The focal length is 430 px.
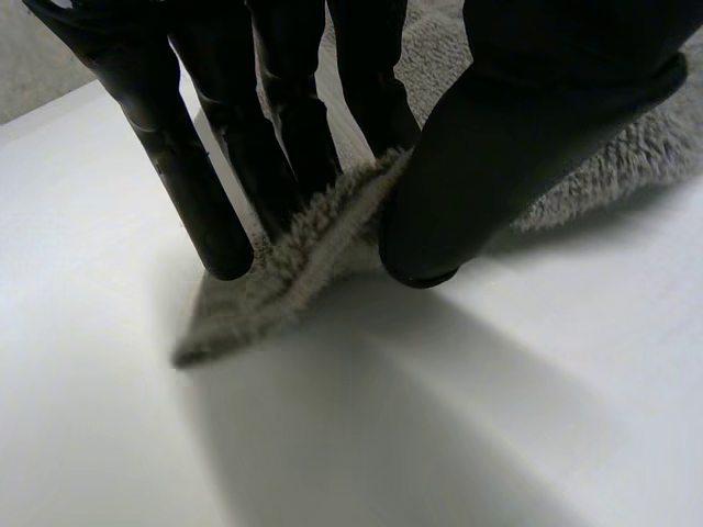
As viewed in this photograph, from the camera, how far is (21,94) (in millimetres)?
592
